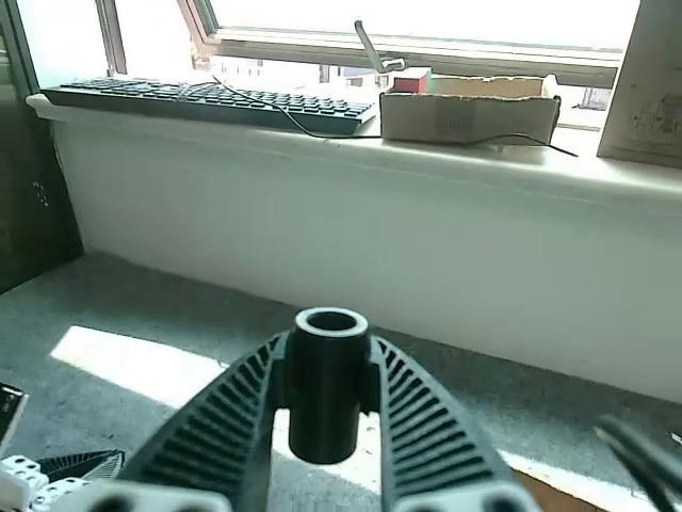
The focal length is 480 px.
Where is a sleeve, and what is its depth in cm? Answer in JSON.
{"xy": [329, 389], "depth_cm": 10.9}
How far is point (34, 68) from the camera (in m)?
0.695
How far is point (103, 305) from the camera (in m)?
0.670
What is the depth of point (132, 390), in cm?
53.9
